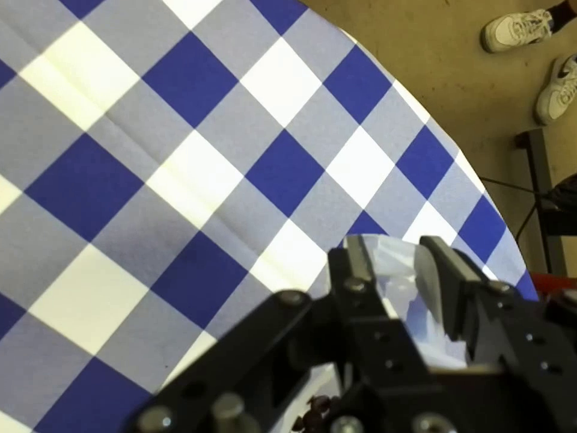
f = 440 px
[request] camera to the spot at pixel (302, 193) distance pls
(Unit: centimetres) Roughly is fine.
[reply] 30 cm
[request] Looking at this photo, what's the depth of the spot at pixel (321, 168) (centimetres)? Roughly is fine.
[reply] 31 cm
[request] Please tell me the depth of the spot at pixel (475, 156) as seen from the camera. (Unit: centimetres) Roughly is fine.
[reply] 138 cm
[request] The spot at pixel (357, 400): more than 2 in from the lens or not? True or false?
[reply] true
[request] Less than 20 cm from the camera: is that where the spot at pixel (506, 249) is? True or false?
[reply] false
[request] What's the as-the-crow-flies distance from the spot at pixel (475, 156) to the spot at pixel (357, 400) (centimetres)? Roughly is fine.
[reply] 143 cm
